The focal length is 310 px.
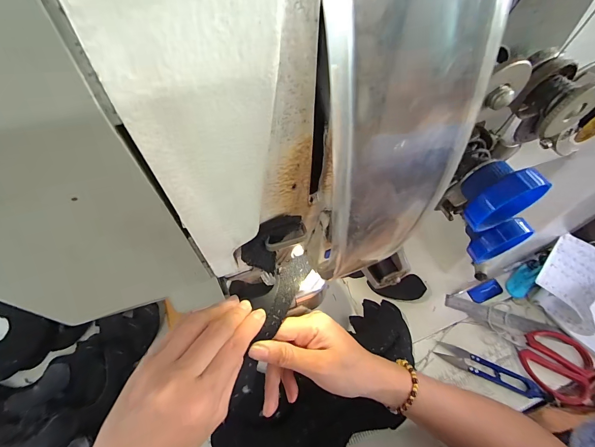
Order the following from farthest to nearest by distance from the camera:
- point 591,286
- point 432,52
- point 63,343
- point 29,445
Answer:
1. point 63,343
2. point 591,286
3. point 29,445
4. point 432,52

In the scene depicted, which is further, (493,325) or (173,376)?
(493,325)

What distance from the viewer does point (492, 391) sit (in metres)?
0.38

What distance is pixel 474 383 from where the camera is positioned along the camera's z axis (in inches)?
15.17

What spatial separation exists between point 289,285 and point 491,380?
0.32 metres

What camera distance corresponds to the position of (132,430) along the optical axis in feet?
0.58

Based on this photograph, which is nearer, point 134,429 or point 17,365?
point 134,429

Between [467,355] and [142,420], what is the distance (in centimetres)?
39.9

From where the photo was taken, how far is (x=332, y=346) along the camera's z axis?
0.25 m

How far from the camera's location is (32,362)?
1.407ft

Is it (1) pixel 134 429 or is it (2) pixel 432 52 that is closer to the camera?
(2) pixel 432 52

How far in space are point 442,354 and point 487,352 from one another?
0.06 m

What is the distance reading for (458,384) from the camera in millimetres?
388

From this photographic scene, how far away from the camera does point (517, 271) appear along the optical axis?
47.9cm

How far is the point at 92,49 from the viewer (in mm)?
55

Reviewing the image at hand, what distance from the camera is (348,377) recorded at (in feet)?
0.82

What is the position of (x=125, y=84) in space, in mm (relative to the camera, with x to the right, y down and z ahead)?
(-35, -28, 64)

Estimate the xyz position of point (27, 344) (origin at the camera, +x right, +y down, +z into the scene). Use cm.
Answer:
(-36.0, 16.2, 42.0)

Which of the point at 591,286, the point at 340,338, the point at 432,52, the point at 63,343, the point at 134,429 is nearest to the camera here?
the point at 432,52

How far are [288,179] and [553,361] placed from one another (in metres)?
0.48

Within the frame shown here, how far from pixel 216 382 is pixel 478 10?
213mm

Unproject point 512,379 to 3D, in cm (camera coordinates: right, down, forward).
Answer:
(27.5, 19.9, 38.3)
